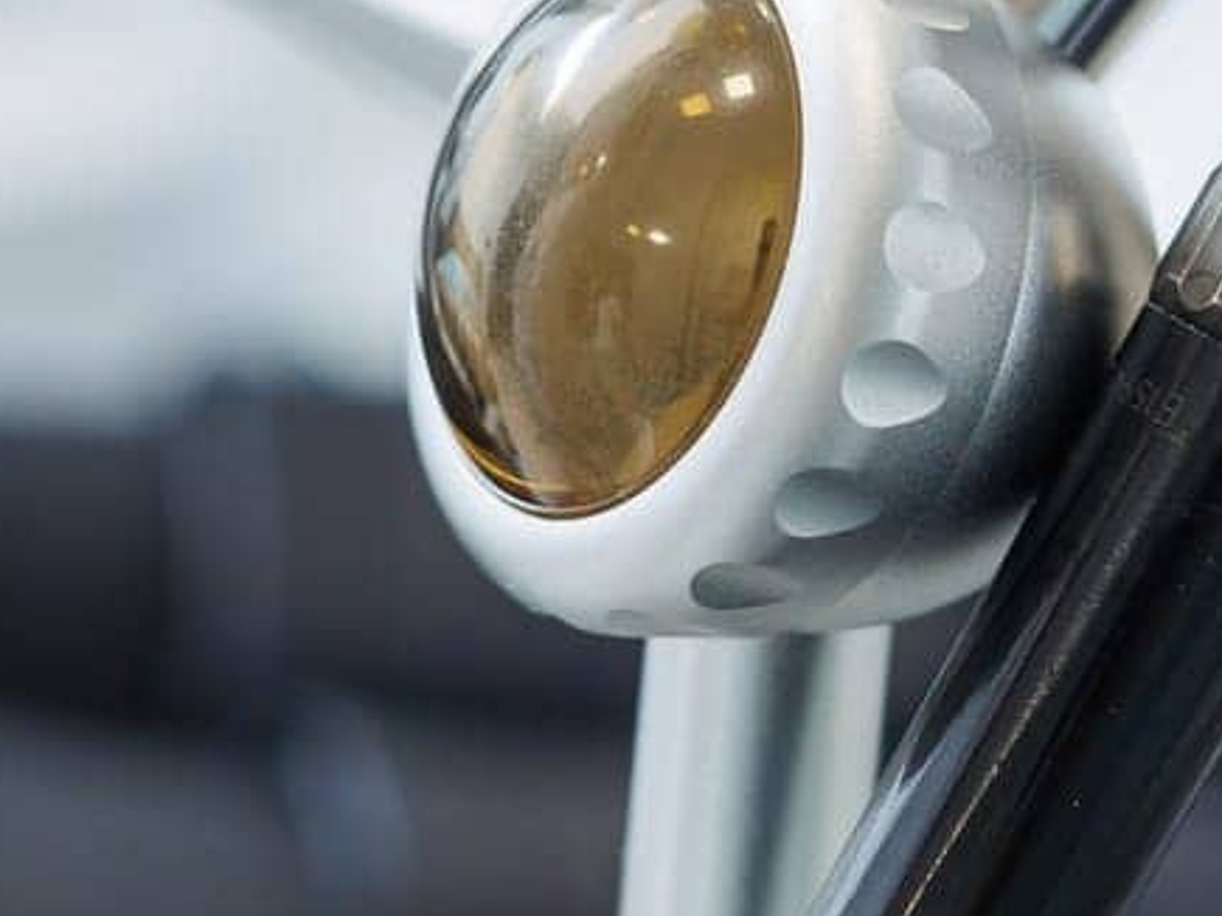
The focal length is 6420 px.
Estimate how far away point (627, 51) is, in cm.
38.3
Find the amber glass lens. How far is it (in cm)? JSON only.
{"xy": [611, 223], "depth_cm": 38.2}
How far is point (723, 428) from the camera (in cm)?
36.8
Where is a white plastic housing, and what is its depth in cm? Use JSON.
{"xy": [858, 313], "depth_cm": 36.6}
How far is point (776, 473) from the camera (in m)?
0.367
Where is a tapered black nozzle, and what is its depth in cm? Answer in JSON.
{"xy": [979, 900], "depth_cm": 37.6}
